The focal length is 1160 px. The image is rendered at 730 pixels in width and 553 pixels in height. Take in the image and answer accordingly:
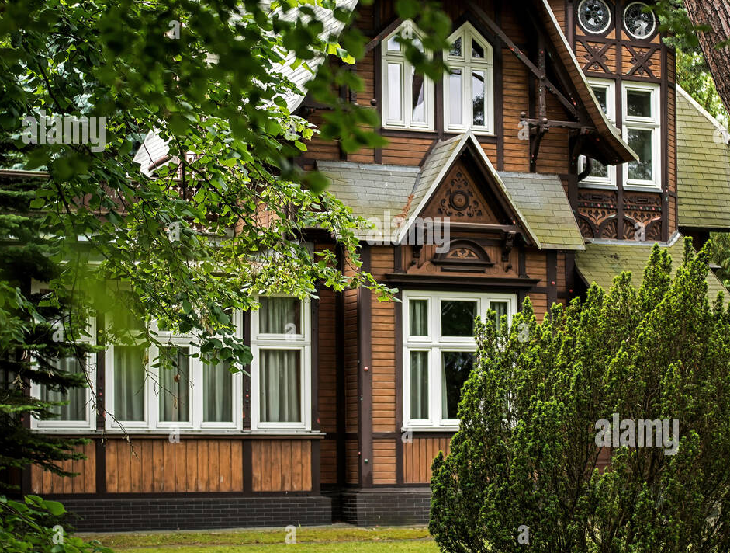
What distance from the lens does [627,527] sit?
885 centimetres

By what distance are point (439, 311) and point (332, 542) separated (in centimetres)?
436

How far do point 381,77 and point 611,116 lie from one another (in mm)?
5021

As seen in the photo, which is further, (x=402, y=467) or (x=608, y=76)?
(x=608, y=76)

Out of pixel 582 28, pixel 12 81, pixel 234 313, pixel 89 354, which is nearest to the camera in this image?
pixel 12 81

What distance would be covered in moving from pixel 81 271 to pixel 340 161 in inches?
490

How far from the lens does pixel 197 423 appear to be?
1691cm

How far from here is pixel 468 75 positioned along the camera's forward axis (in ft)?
62.6

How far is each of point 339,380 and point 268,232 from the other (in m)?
10.1

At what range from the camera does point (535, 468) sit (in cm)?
915

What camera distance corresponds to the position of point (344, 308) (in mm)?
18419

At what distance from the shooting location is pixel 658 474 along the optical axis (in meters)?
8.91

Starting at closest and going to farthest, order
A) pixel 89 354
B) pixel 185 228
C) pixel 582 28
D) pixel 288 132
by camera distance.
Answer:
pixel 185 228 → pixel 288 132 → pixel 89 354 → pixel 582 28

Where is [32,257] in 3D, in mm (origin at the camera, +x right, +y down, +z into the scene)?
(-3584, -206, 12703)

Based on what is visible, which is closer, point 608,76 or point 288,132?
point 288,132

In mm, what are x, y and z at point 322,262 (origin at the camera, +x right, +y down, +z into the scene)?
(-335, -113, 9174)

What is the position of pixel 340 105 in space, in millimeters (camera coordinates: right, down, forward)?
(-61, -424, 2884)

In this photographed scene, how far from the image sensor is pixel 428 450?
1767 centimetres

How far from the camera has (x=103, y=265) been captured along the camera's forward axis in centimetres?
696

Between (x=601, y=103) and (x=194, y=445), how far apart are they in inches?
394

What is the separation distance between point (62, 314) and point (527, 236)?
11.4m

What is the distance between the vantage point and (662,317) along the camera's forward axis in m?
9.23

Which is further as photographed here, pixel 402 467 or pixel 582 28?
pixel 582 28
